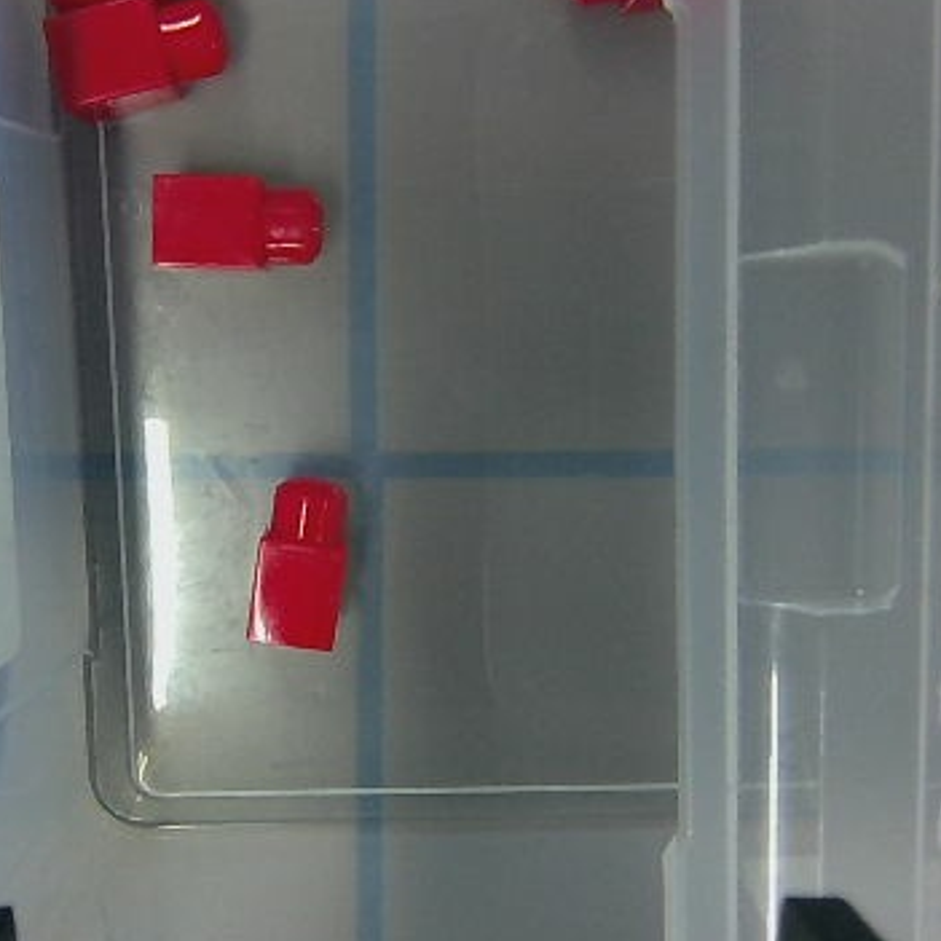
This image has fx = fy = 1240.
Query: What's the physical length of the red block at (213,221)? Roughly is fine.
Result: ~6cm
Query: Quick one: is the red block at (213,221) under 7cm wide? Write 1 for yes and 0 for no.
Result: 1
Query: In this picture, how far from the camera is the red block at (213,221)? Roughly is fine.
Result: ~41cm
